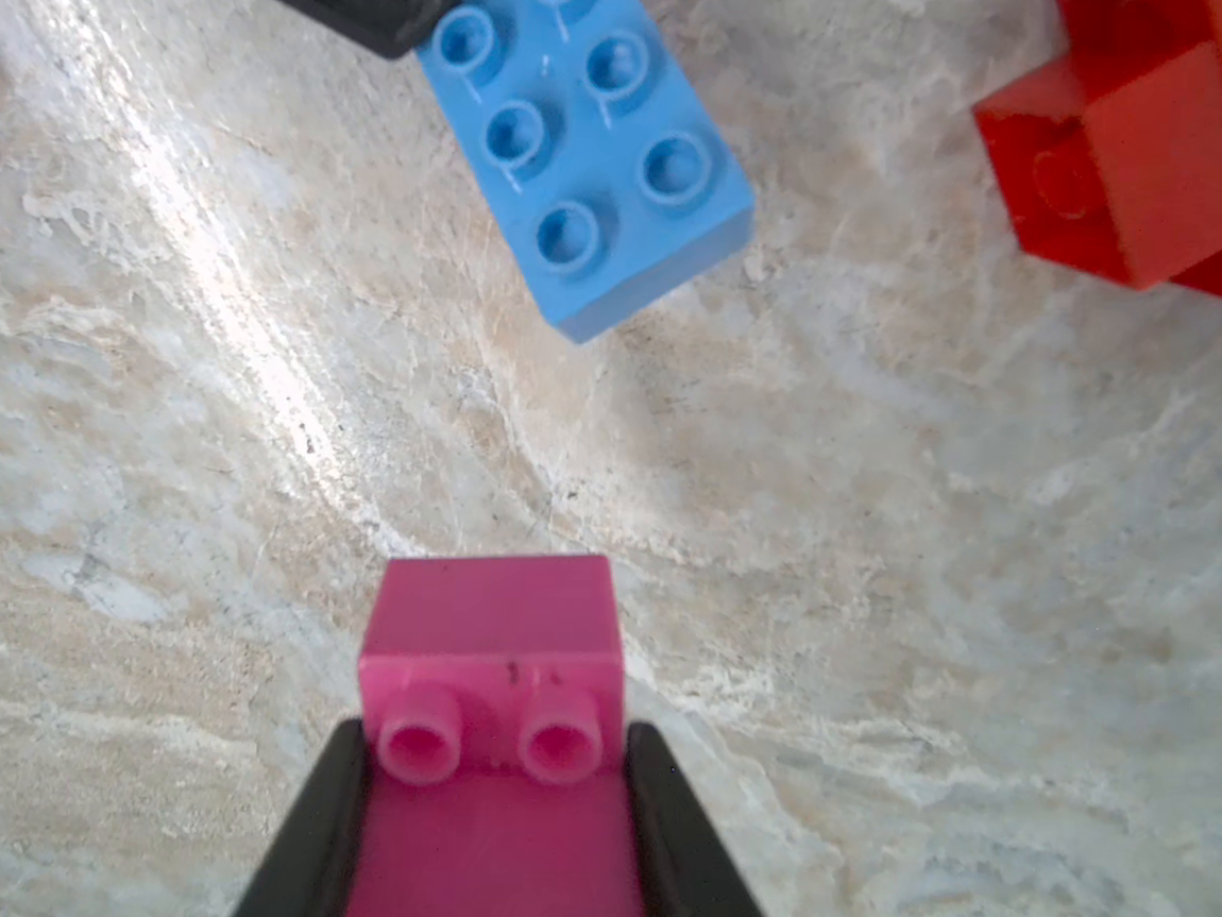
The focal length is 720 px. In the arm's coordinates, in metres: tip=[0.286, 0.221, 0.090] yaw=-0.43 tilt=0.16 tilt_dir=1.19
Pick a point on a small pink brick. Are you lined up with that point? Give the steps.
Small pink brick: at (491, 673)
Where the gripper would land: (518, 761)
Offset right in the picture ~ -0.003 m
Offset up in the picture ~ 0.017 m
Picture right, in the arm's axes = (cos(yaw), sin(yaw)) = (cos(-0.43), sin(-0.43)) = (0.909, -0.417)
Picture up, in the arm's axes = (-sin(yaw), cos(yaw)) = (0.417, 0.909)
Move = offset right * picture right + offset up * picture up = -0.003 * (0.909, -0.417) + 0.017 * (0.417, 0.909) = (0.004, 0.017) m
Target = tip + move = (0.286, 0.221) + (0.004, 0.017) = (0.290, 0.238) m
Length of the move = sqrt(0.004**2 + 0.017**2) = 0.017 m
Lined up (within 0.02 m)? 0.017 < 0.02, so yes
